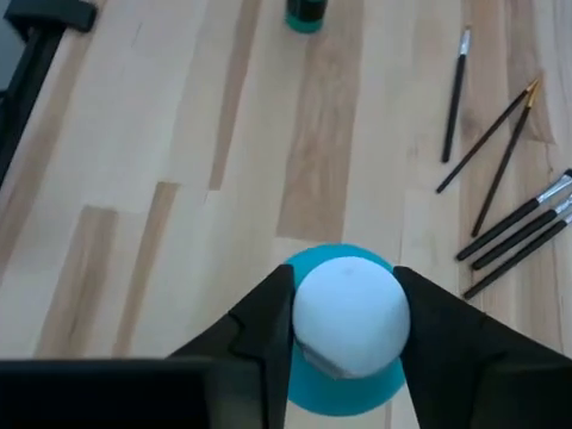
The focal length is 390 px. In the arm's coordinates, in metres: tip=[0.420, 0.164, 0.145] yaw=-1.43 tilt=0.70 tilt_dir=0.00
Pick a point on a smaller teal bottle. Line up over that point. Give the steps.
Smaller teal bottle: pixel (303, 25)
Where the gripper would land: (345, 281)
Gap right in the image ≈ 0.001 m
Gap up in the image ≈ 0.233 m
Image right, in the arm's axes = (cos(yaw), sin(yaw)) = (cos(-1.43), sin(-1.43)) = (0.140, -0.990)
Image up, in the arm's axes = (-sin(yaw), cos(yaw)) = (0.990, 0.140)
Move = gap right * image right + gap up * image up = 0.001 * (0.140, -0.990) + 0.233 * (0.990, 0.140) = (0.231, 0.032) m
New position = tip + move = (0.420, 0.164) + (0.231, 0.032) = (0.651, 0.196) m
Distance to move = sqrt(0.231^2 + 0.032^2) = 0.233 m
Lined up before the move (within 0.02 m)? 0.233 >= 0.02, so no
